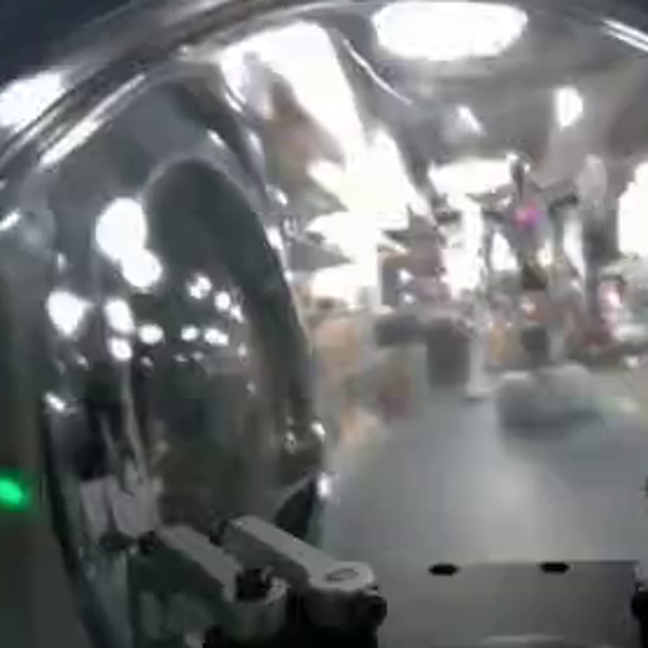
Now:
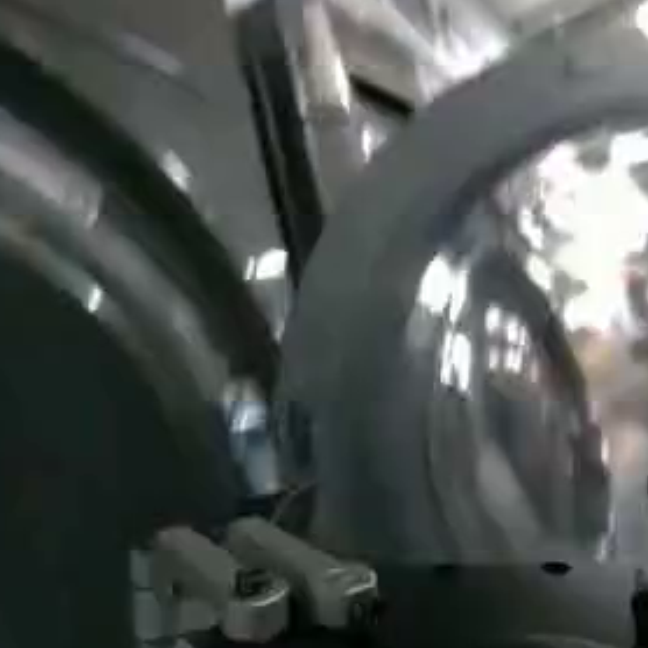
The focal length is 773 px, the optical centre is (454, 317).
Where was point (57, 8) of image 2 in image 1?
out of view
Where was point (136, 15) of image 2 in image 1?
out of view
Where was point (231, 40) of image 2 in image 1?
out of view
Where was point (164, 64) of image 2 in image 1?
out of view
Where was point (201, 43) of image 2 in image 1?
out of view
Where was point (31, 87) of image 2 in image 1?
out of view
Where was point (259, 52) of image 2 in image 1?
out of view
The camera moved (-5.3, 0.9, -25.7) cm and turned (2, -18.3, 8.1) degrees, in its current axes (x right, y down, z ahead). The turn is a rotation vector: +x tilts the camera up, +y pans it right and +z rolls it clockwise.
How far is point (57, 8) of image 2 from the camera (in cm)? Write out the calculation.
In image 1: out of view, so can't triangulate
Estimated depth ≈ 44.4 cm
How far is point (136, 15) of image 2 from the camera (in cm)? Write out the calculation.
In image 1: out of view, so can't triangulate
Estimated depth ≈ 51.0 cm
